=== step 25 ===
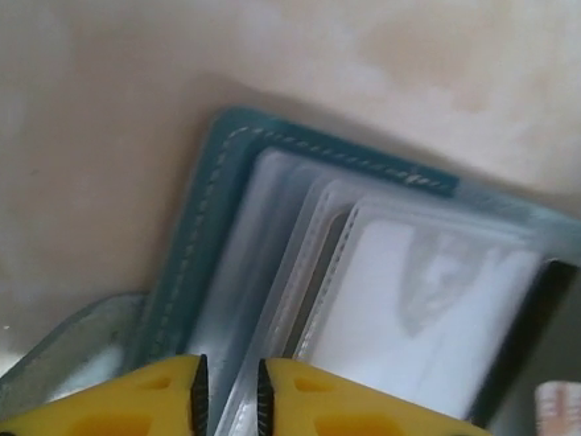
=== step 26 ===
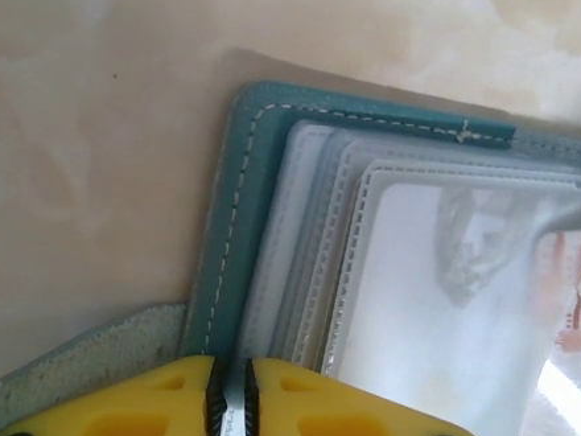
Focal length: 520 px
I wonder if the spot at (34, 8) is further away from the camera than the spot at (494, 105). No.
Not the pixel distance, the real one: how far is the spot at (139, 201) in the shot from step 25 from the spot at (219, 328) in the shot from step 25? ~29 mm.
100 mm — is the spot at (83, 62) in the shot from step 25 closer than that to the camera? Yes.
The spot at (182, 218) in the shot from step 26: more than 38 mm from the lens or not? Yes.
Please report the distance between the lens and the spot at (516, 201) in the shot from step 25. ~127 mm.
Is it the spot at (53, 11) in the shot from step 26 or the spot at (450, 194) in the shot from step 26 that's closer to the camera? The spot at (53, 11) in the shot from step 26.
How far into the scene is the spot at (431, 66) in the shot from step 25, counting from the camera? ~106 mm.
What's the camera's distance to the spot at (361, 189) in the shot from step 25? ~106 mm.
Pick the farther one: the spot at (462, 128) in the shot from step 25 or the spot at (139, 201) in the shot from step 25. The spot at (462, 128) in the shot from step 25.
